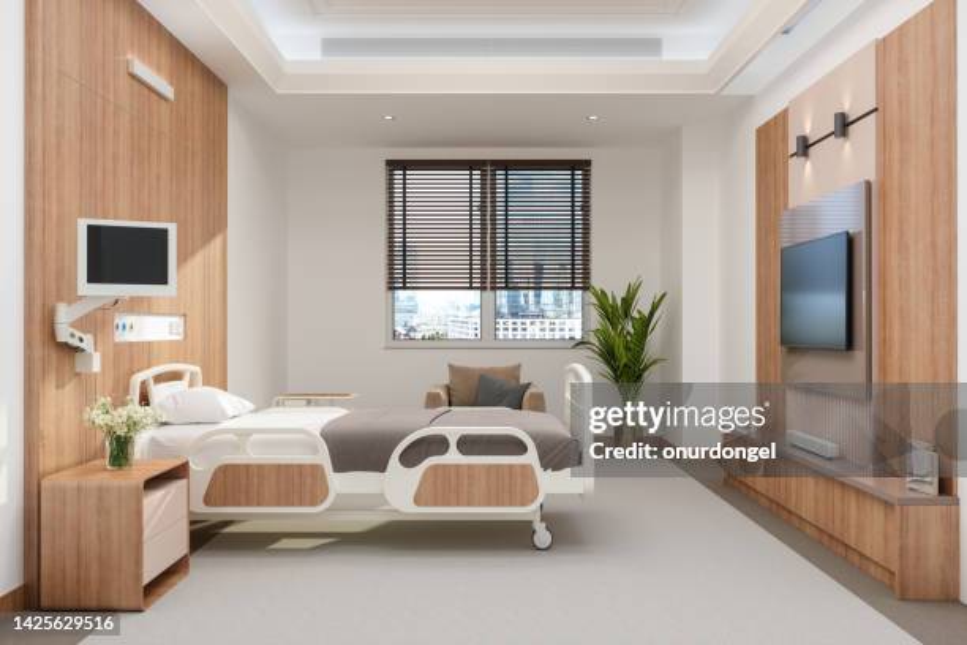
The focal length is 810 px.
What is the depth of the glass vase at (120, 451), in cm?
353.7
